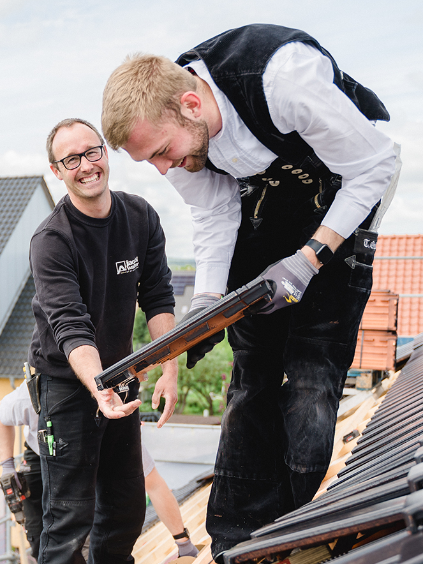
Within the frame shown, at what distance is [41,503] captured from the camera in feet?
10.9

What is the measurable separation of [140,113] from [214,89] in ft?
0.83

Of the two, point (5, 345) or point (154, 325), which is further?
point (5, 345)

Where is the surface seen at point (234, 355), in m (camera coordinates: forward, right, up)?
(2.20, 0.10, -0.31)

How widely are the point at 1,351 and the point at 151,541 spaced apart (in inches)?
388

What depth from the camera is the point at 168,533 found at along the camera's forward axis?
4102 millimetres

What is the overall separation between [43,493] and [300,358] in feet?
4.28

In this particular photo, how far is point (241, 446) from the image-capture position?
2043mm

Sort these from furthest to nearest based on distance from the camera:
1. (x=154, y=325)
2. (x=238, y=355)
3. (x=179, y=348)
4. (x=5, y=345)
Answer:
(x=5, y=345), (x=154, y=325), (x=238, y=355), (x=179, y=348)

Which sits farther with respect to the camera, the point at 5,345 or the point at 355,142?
the point at 5,345

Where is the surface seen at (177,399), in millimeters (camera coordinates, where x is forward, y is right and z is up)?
(2441, -160, -548)

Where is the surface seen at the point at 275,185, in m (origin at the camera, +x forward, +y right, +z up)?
(1.90, 0.23, 0.35)

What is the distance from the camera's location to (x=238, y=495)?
2020mm

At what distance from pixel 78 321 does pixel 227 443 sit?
78 cm

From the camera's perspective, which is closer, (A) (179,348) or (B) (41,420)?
(A) (179,348)

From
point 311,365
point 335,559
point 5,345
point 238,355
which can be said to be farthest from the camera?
point 5,345

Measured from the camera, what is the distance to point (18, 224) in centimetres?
1341

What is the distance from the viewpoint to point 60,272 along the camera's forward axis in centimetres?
223

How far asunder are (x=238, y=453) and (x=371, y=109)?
136 cm

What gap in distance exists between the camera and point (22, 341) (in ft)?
42.5

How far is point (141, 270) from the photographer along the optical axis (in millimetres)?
2625

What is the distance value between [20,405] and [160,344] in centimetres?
191

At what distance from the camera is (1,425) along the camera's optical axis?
3188 millimetres
